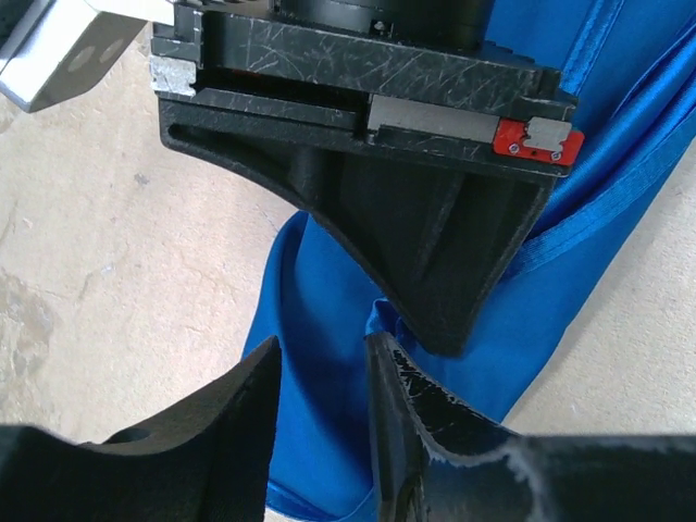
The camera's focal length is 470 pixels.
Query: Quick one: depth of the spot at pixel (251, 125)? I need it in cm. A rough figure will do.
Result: approx. 11 centimeters
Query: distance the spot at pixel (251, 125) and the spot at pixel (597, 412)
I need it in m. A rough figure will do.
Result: approx. 0.15 meters
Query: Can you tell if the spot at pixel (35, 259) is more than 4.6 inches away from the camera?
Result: yes
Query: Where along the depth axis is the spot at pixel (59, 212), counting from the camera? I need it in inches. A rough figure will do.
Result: approx. 11 inches
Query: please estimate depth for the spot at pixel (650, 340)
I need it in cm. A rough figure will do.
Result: approx. 16 centimeters
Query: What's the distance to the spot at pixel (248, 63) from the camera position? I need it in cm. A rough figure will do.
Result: approx. 9 centimeters
